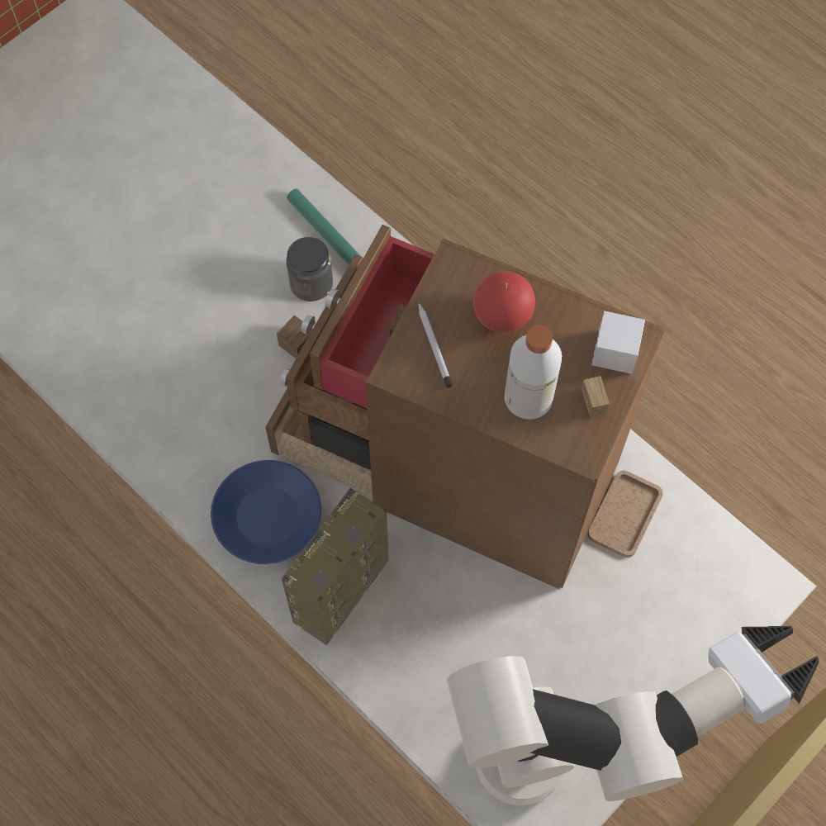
As seen in the photo, which lies farther from the camera: the box at (337, 566) or the bottle at (533, 373)?
Answer:
box
Of the spot at pixel (448, 410) and the jar at (309, 269), is the latter farther from the camera?
Answer:
yes
Would you say the tray at (625, 514) or the spot at pixel (771, 176) is farther from the camera?
Answer:
spot at pixel (771, 176)
From the camera, how far is the spot at pixel (530, 560)? (Unit: metres)
Answer:
2.05
Find out if the spot at pixel (262, 508) is farther than 1 m from the camera
Answer:
yes
Work out which of the spot at pixel (240, 548) and the spot at pixel (646, 343) is closer to the camera.
Answer:
spot at pixel (646, 343)
